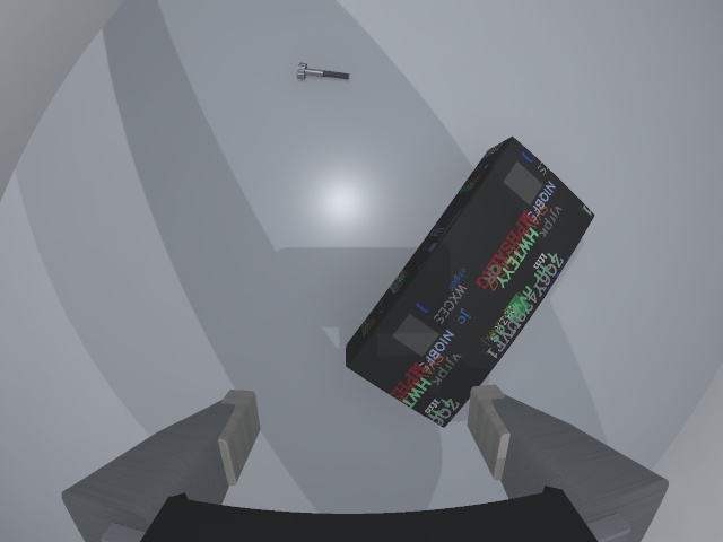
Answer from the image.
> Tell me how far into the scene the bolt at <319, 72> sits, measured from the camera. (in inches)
Approx. 7.1 in.
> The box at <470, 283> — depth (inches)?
Approx. 6.6 in.
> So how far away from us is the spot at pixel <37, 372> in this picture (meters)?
Approx. 0.199 m.
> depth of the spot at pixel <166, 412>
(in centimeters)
Approx. 20.5 cm.
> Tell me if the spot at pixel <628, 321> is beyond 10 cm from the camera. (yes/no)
Yes.
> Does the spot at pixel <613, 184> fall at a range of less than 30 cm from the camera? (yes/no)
Yes.
